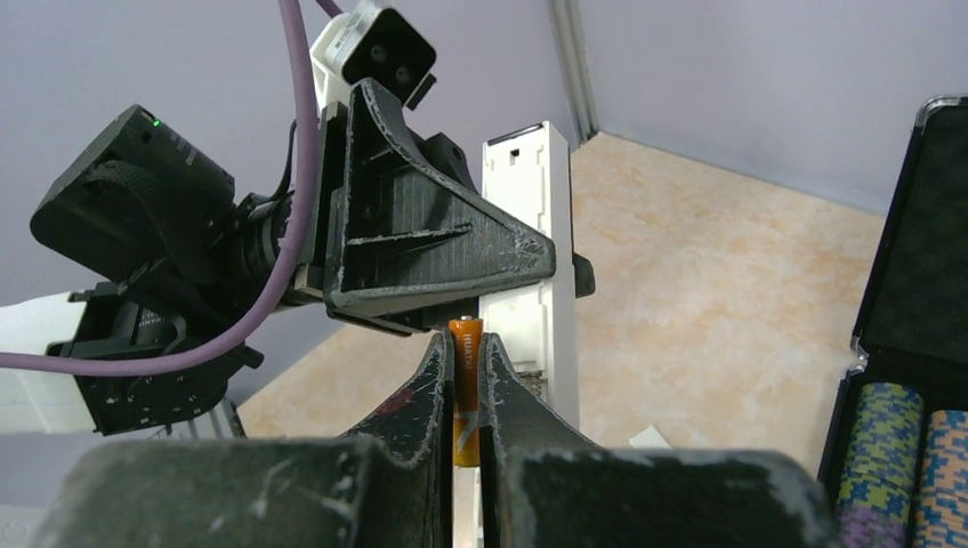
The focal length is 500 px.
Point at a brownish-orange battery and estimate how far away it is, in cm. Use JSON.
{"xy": [468, 325], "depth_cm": 14.1}
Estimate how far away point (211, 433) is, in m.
0.635
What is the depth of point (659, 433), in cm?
45.8
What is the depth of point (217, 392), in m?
0.266
